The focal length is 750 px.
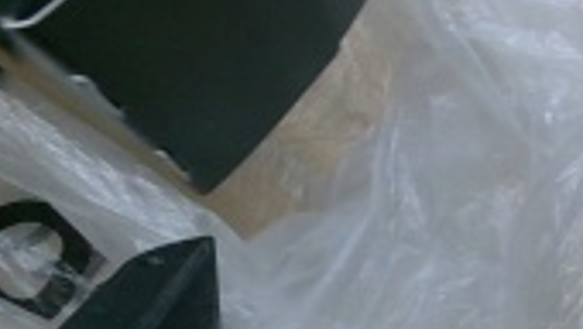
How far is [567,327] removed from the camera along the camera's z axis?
0.155 metres

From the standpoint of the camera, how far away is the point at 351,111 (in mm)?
186

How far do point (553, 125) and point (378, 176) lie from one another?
43 mm

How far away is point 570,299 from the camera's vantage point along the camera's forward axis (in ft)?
0.513

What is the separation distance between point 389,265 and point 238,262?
0.113ft

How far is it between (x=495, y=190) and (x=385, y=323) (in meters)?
0.041

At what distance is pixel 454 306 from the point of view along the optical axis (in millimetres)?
163

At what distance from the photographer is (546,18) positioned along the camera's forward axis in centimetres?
18.3

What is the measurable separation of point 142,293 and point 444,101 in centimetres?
11.7

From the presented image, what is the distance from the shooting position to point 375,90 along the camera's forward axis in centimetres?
18.7

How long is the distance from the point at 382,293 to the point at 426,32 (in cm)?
6.8

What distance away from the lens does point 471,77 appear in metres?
0.183

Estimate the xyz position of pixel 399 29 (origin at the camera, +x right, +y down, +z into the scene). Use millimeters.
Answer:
(28, -34, 192)

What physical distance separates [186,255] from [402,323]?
3.34 inches

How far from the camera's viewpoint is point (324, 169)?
181 millimetres

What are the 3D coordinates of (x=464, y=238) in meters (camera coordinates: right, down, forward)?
(0.040, 0.017, 0.169)

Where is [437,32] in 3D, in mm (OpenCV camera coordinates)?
(37, -33, 189)

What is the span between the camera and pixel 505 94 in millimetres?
178
